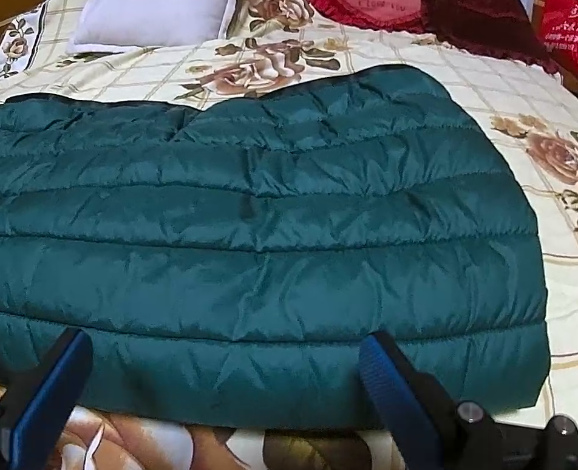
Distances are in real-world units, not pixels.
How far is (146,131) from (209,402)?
0.182 meters

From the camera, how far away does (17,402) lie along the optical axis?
6.1 cm

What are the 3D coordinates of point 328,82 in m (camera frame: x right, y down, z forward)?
(0.037, -0.127, 0.294)

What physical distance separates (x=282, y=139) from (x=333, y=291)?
0.401 ft

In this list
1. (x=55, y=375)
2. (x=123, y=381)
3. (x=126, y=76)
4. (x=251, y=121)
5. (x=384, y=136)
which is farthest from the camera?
(x=126, y=76)

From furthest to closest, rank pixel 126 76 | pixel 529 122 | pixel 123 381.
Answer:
pixel 126 76 → pixel 529 122 → pixel 123 381

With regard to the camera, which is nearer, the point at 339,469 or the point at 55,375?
the point at 55,375

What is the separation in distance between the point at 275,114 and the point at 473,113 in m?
0.347

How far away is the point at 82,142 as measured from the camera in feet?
0.748

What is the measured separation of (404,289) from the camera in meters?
0.157

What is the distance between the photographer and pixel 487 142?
226mm

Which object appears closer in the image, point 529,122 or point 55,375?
point 55,375

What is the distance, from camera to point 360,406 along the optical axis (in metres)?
0.153

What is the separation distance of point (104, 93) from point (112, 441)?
1.821 ft

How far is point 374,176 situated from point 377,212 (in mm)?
32

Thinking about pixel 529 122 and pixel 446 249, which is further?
pixel 529 122

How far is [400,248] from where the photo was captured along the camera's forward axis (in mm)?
172

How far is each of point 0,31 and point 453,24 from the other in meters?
1.624

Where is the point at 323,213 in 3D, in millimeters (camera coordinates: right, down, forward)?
(18, -11, 186)

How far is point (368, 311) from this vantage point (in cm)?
15.4

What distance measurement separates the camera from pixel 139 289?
0.495 feet

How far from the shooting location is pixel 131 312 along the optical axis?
0.481ft

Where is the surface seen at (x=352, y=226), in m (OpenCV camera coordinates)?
(0.031, -0.004, 0.181)
